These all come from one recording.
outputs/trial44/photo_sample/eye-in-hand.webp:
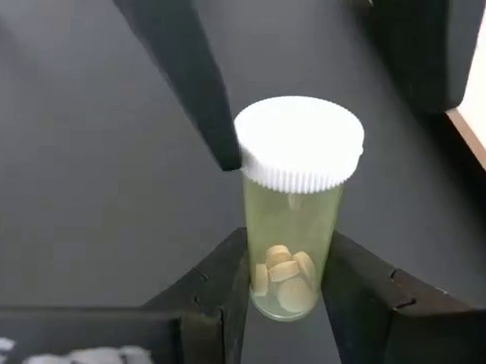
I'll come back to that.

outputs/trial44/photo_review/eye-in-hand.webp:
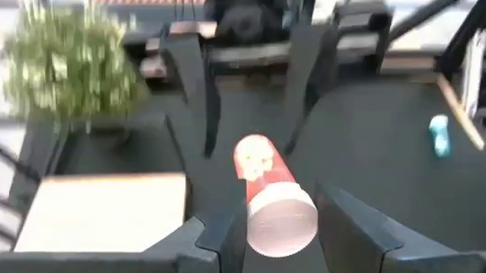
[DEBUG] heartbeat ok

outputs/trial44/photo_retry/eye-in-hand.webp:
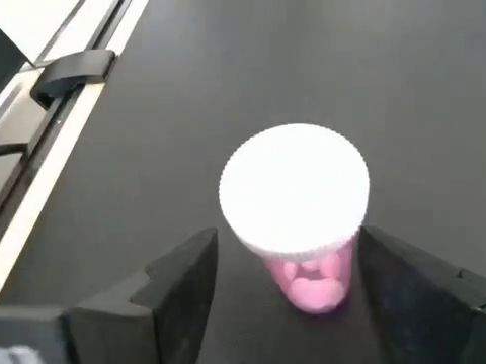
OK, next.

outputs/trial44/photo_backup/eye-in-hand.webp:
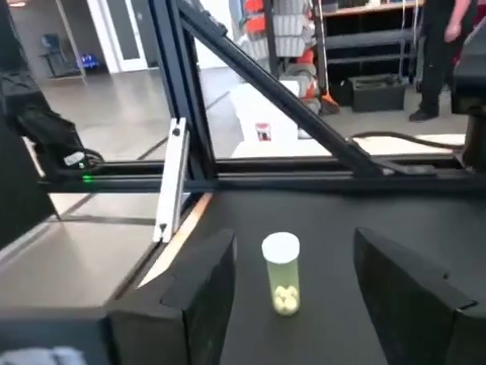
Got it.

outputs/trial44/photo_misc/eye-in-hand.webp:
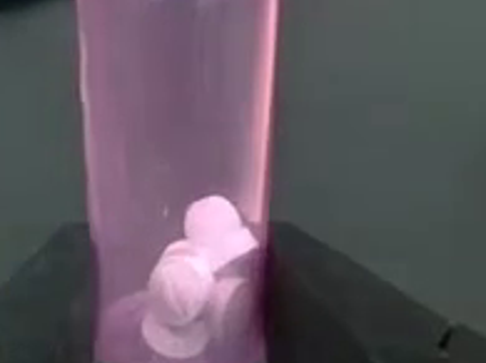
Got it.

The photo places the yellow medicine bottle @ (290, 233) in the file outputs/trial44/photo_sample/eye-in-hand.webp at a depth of 74 millimetres.
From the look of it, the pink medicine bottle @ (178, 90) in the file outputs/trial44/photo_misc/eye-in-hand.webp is 91 millimetres from the camera.
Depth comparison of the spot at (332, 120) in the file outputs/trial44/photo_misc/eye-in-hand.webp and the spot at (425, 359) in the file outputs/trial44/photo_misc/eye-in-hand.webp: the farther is the spot at (332, 120) in the file outputs/trial44/photo_misc/eye-in-hand.webp.
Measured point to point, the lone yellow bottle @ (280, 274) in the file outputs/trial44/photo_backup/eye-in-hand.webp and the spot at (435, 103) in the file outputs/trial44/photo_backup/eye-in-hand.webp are 3193 millimetres apart.
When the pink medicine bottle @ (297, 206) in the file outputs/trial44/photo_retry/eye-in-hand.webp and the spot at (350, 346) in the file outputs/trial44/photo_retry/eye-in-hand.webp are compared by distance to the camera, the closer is the pink medicine bottle @ (297, 206) in the file outputs/trial44/photo_retry/eye-in-hand.webp.
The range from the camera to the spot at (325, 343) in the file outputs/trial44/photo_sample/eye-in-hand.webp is 210 millimetres.
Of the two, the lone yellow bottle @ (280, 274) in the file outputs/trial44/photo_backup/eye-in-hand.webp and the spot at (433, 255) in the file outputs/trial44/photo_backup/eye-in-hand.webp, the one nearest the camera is the lone yellow bottle @ (280, 274) in the file outputs/trial44/photo_backup/eye-in-hand.webp.
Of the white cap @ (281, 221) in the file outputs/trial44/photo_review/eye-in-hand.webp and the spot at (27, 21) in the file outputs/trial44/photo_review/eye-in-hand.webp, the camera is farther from the spot at (27, 21) in the file outputs/trial44/photo_review/eye-in-hand.webp.
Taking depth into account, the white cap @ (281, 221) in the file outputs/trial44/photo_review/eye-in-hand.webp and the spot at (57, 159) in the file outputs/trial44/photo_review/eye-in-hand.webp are 470 millimetres apart.
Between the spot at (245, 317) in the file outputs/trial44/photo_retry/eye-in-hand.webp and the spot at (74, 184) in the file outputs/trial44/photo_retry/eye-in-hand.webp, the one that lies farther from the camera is the spot at (74, 184) in the file outputs/trial44/photo_retry/eye-in-hand.webp.
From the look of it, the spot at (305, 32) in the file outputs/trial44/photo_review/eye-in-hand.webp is 180 millimetres from the camera.
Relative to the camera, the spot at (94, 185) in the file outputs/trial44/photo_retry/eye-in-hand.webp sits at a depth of 159 millimetres.
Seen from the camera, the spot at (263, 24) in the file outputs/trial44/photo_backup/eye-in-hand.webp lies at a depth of 2168 millimetres.
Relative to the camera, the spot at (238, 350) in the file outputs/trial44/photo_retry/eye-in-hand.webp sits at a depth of 103 millimetres.
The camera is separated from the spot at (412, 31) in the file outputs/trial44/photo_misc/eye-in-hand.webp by 506 millimetres.
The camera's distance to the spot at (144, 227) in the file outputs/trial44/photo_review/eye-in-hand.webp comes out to 370 millimetres.
